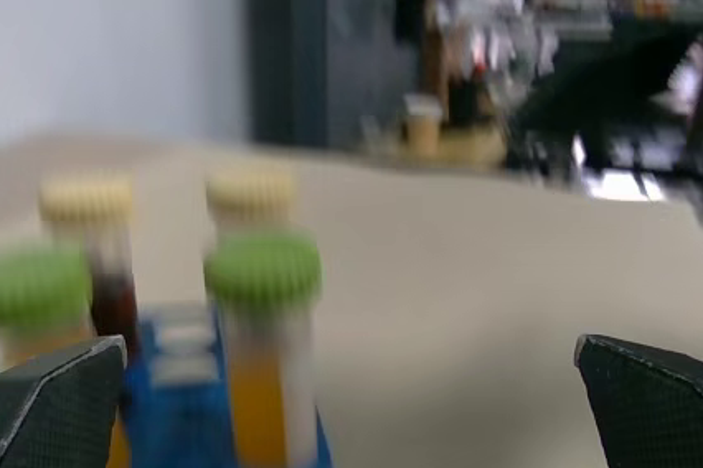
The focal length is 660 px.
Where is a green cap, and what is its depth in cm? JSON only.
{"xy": [259, 274], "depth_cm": 17.2}
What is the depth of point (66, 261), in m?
0.183
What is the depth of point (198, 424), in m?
0.234
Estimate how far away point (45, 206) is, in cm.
23.0
